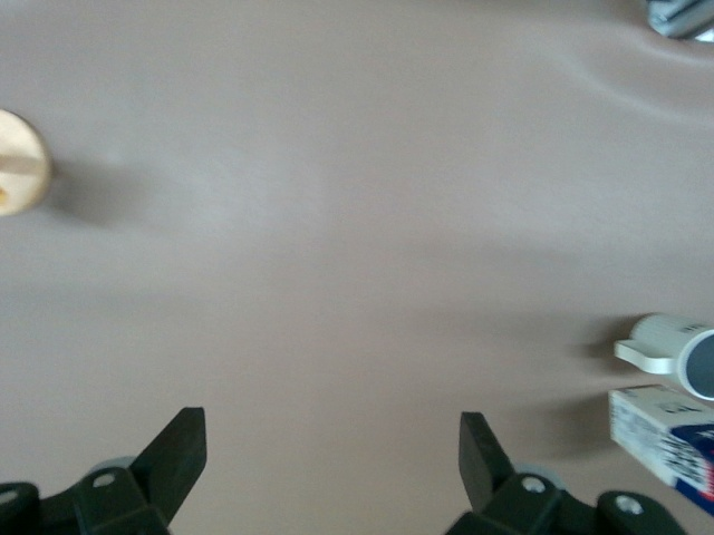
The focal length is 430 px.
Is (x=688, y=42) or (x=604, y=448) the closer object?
(x=688, y=42)

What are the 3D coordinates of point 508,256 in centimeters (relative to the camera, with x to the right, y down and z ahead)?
(18.9, -2.0, 55.3)

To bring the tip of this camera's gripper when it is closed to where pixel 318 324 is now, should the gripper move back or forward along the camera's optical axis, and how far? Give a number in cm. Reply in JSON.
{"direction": "forward", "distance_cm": 40.0}

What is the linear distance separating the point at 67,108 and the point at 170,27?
0.536ft

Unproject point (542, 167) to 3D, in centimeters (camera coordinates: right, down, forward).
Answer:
(22.8, -13.1, 54.0)

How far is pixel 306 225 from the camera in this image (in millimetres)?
549

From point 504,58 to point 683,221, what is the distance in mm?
308

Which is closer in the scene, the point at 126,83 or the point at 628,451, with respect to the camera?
the point at 126,83

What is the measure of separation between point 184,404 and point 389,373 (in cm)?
27.9

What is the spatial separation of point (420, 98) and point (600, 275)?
0.324m

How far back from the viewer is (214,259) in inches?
21.82

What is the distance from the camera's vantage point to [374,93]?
20.83 inches

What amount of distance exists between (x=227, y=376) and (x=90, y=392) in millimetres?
187

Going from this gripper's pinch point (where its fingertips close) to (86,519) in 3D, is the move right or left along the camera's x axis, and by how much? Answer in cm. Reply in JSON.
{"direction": "left", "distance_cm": 4.7}

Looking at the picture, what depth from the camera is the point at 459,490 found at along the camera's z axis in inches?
23.32

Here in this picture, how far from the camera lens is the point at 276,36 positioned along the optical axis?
52.1cm

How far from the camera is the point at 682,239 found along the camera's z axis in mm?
551

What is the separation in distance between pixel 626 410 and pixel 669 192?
28.3cm

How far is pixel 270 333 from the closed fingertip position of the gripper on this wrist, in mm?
416

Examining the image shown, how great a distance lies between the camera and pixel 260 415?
57.9 cm

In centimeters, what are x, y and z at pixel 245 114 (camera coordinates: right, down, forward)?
(-14.2, -19.6, 53.2)

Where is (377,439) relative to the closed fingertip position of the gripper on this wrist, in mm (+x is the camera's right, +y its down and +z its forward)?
(34, 164, 419)

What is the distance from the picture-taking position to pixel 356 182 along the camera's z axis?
0.542 m

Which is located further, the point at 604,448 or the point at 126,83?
the point at 604,448

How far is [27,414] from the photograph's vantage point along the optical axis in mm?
580
